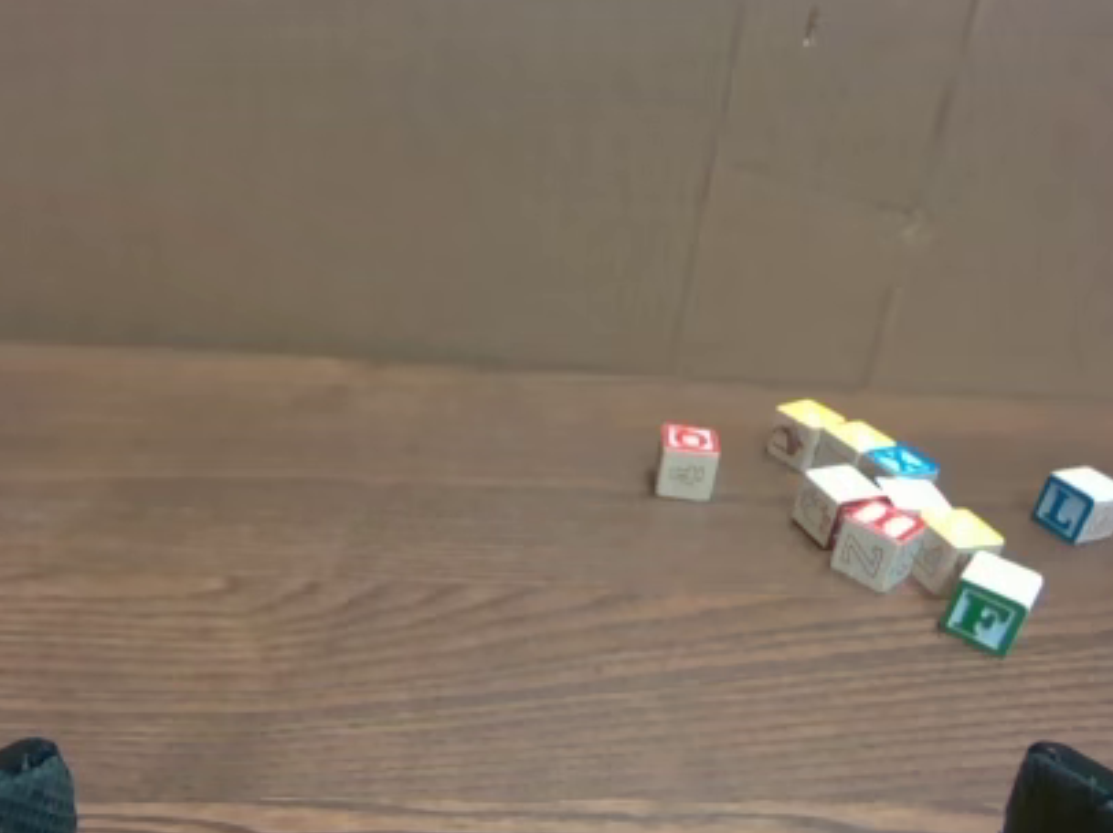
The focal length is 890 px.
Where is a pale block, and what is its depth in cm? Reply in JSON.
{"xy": [807, 417], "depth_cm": 51.4}
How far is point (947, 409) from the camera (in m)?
0.626
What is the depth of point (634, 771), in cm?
31.7
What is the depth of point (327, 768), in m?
0.306
